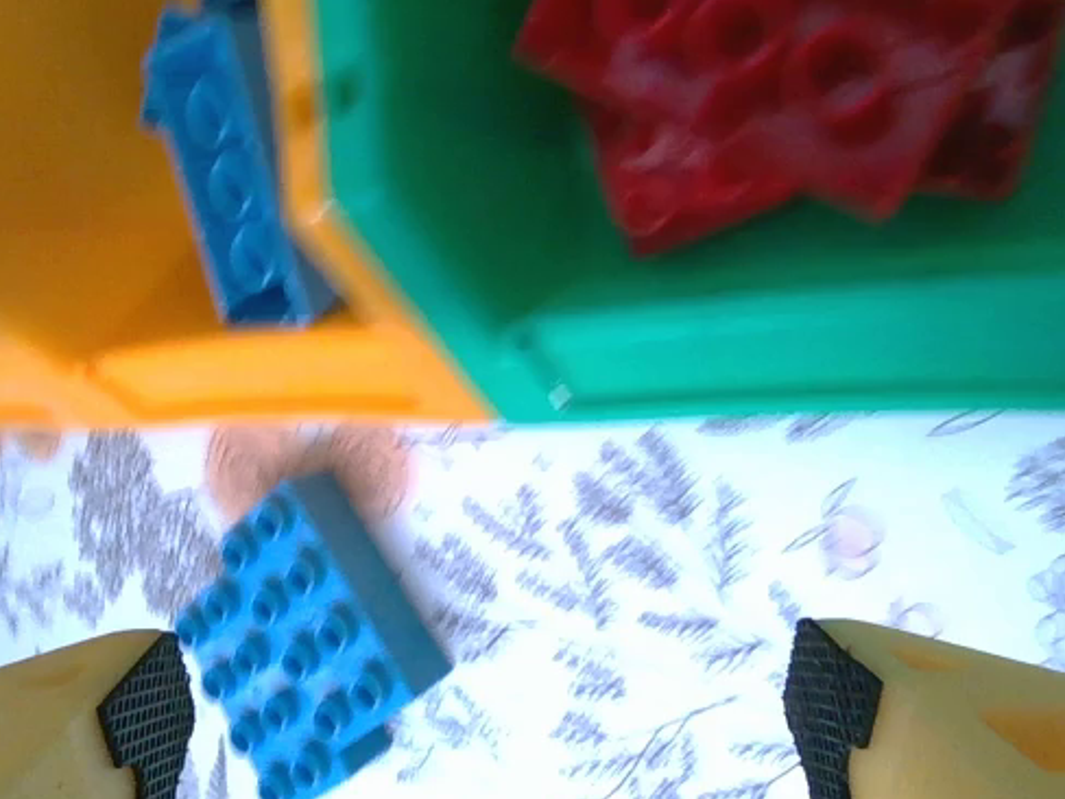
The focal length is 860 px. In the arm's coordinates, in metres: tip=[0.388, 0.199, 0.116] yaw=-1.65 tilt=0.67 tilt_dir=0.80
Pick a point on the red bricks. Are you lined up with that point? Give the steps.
Red bricks: at (799, 36)
Where the gripper would land if it went straight down: (731, 493)
Gap right in the image ≈ 0.024 m
Gap up in the image ≈ 0.077 m
Image right, in the arm's axes = (cos(yaw), sin(yaw)) = (cos(-1.65), sin(-1.65)) = (-0.079, -0.997)
Image up, in the arm's axes = (-sin(yaw), cos(yaw)) = (0.997, -0.079)
Move = gap right * image right + gap up * image up = 0.024 * (-0.079, -0.997) + 0.077 * (0.997, -0.079) = (0.075, -0.030) m
New position = tip + move = (0.388, 0.199) + (0.075, -0.030) = (0.463, 0.169) m
Distance to move = sqrt(0.075^2 + (-0.030)^2) = 0.081 m
Lined up (within 0.02 m)? 0.081 >= 0.02, so no
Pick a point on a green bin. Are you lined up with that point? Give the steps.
Green bin: at (756, 343)
Where the gripper would land if it went straight down: (731, 493)
Gap right in the image ≈ 0.015 m
Gap up in the image ≈ 0.033 m
Image right, in the arm's axes = (cos(yaw), sin(yaw)) = (cos(-1.65), sin(-1.65)) = (-0.079, -0.997)
Image up, in the arm's axes = (-sin(yaw), cos(yaw)) = (0.997, -0.079)
Move = gap right * image right + gap up * image up = 0.015 * (-0.079, -0.997) + 0.033 * (0.997, -0.079) = (0.032, -0.018) m
New position = tip + move = (0.388, 0.199) + (0.032, -0.018) = (0.420, 0.181) m
Distance to move = sqrt(0.032^2 + (-0.018)^2) = 0.037 m
Lined up (within 0.02 m)? 0.037 >= 0.02, so no
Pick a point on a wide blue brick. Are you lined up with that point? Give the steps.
Wide blue brick: at (308, 642)
Where the gripper would land if it went straight down: (731, 493)
Gap right in the image ≈ -0.102 m
Gap up in the image ≈ -0.044 m
Image right, in the arm's axes = (cos(yaw), sin(yaw)) = (cos(-1.65), sin(-1.65)) = (-0.079, -0.997)
Image up, in the arm's axes = (-sin(yaw), cos(yaw)) = (0.997, -0.079)
Move = gap right * image right + gap up * image up = -0.102 * (-0.079, -0.997) + (-0.044) * (0.997, -0.079) = (-0.036, 0.105) m
New position = tip + move = (0.388, 0.199) + (-0.036, 0.105) = (0.352, 0.304) m
Distance to move = sqrt((-0.036)^2 + 0.105^2) = 0.111 m
Lined up (within 0.02 m)? 0.111 >= 0.02, so no
